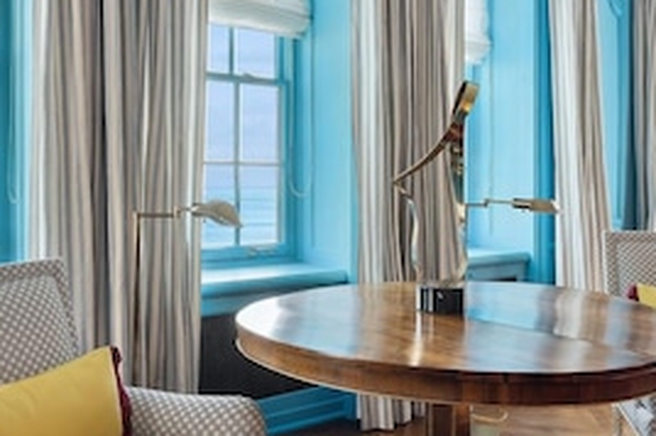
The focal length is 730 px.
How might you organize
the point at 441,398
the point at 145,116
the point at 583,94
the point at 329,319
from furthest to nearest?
the point at 583,94
the point at 145,116
the point at 329,319
the point at 441,398

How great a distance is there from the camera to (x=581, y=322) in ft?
6.66

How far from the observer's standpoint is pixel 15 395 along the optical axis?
1.62m

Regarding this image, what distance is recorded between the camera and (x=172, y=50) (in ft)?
8.59

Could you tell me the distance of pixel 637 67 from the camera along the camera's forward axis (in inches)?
195

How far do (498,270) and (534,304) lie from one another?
6.83 feet

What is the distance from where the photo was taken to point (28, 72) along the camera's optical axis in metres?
2.50

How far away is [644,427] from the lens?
261cm

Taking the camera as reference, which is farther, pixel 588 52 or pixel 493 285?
pixel 588 52

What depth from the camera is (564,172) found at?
4.49 meters

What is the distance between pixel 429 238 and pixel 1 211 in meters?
1.96

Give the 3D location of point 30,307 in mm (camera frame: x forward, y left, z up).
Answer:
(1856, 763, -222)

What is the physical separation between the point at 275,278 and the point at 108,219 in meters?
0.92

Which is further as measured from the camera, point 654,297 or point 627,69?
point 627,69

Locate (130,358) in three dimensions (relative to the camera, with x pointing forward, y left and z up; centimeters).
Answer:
(257, 69, -48)

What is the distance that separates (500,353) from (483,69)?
3.39 m

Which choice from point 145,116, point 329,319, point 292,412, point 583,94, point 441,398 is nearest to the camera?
point 441,398

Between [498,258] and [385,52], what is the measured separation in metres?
1.58

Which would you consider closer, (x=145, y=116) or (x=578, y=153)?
(x=145, y=116)

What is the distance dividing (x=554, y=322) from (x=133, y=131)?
4.92 feet

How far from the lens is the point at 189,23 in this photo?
8.74ft

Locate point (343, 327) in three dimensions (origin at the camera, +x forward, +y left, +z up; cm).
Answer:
(193, -3, -27)

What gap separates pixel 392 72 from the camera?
3.36m
